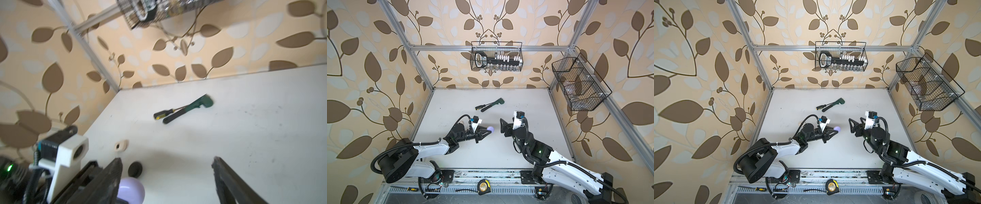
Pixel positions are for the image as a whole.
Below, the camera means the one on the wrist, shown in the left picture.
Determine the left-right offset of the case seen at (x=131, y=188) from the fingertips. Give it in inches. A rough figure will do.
2 left
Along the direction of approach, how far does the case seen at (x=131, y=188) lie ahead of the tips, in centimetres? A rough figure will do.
4
